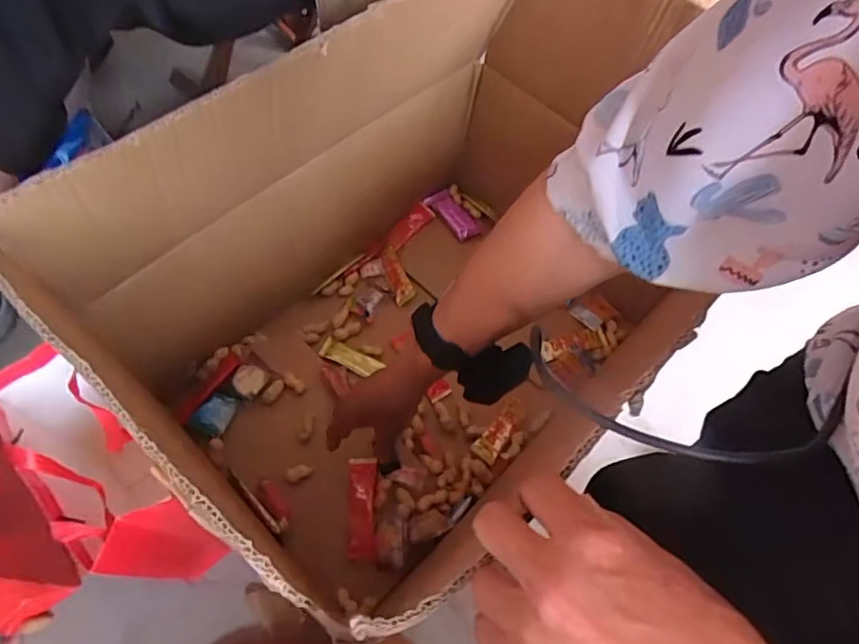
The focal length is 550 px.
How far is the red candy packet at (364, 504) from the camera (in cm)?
63.1
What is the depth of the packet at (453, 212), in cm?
81.9
